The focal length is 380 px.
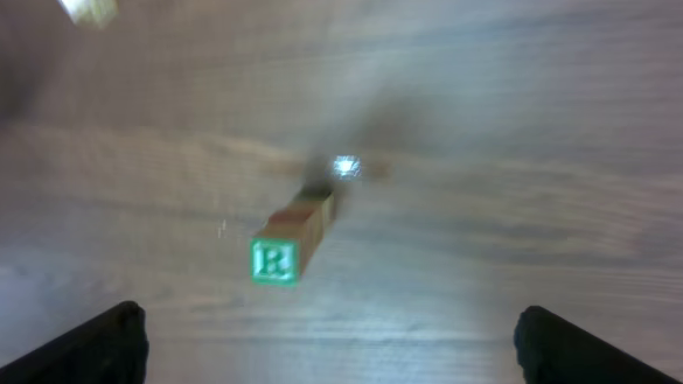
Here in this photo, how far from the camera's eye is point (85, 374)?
0.239ft

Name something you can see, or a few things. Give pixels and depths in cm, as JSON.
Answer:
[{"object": "tower", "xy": [286, 245], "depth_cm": 23.0}]

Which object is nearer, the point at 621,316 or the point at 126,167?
the point at 621,316

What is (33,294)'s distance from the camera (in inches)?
16.75

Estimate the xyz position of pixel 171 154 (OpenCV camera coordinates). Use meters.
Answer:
(-0.163, -0.036, 0.360)

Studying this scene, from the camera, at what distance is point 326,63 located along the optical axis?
31.9cm

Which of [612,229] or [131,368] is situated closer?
[131,368]

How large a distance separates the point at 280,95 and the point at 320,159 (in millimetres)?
66

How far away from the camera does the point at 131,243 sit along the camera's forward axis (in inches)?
15.34

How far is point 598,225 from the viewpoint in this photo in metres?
0.314

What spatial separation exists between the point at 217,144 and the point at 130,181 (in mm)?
104

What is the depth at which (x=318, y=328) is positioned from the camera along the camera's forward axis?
377 millimetres

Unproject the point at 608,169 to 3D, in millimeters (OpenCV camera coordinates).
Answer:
(215, -18, 303)

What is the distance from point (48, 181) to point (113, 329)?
1.323 ft

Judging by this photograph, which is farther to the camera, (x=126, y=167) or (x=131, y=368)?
(x=126, y=167)

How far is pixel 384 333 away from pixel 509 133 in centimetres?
21.5

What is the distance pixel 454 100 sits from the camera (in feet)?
1.016

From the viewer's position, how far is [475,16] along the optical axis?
293 millimetres
